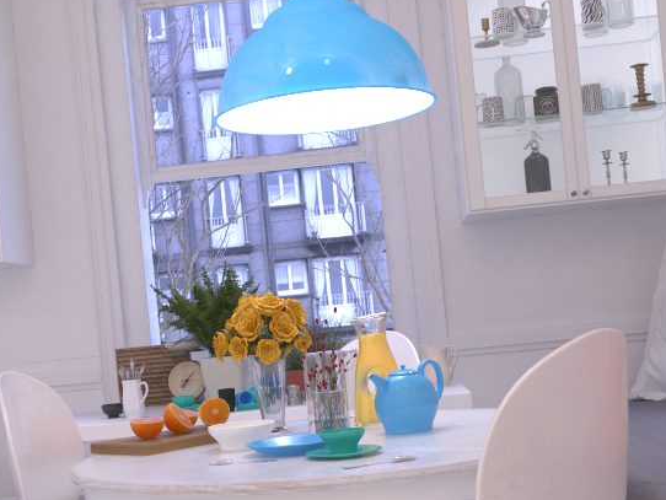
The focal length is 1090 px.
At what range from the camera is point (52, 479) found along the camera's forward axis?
239 cm

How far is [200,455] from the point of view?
7.48 ft

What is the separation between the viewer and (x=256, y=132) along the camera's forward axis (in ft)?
9.77

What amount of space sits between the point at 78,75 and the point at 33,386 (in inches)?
97.2

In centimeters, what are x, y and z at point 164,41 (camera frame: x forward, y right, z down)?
(476, -73, -90)

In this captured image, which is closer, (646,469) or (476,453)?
(476,453)

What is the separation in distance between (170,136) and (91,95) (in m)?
0.38

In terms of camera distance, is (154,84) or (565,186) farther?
(154,84)

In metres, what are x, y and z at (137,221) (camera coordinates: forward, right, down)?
(4.60, -0.83, -0.12)

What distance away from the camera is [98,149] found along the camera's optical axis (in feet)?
15.1

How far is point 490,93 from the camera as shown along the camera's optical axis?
4.12 m

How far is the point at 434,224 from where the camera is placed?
14.7 ft

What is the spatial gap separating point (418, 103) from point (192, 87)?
80.7 inches

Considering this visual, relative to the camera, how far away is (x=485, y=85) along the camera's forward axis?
412cm

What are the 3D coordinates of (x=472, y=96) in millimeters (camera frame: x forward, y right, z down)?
(4120, 516, -568)

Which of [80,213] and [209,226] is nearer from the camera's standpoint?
[80,213]

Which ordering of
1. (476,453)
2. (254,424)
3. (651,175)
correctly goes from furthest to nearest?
(651,175), (254,424), (476,453)

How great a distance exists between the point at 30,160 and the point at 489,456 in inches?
143

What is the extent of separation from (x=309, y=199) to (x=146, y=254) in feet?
10.9

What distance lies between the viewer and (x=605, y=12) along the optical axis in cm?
412

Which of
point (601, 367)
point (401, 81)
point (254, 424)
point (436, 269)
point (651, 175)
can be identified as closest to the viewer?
point (601, 367)

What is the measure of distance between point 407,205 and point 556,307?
731 mm

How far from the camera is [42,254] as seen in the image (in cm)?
458
